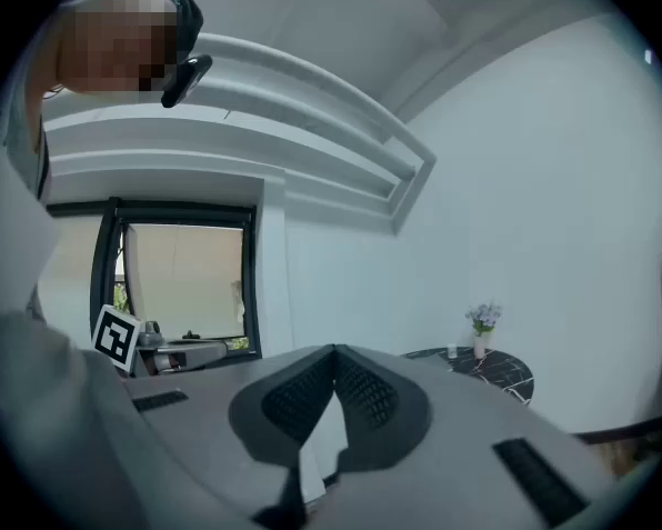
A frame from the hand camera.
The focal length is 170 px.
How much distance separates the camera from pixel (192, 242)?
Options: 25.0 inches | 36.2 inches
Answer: 36.2 inches
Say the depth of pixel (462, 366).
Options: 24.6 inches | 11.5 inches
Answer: 24.6 inches
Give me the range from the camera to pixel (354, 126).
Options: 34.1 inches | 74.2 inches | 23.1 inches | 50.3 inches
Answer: 50.3 inches
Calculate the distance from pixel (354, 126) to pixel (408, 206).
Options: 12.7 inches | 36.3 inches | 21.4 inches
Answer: 36.3 inches
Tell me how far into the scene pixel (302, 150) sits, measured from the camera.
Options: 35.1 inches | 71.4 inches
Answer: 35.1 inches
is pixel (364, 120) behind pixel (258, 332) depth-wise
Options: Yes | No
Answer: Yes
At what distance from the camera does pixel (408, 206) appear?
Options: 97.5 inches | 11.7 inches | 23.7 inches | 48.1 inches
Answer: 48.1 inches
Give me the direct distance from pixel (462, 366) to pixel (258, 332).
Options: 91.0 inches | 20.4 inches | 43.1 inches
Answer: 43.1 inches
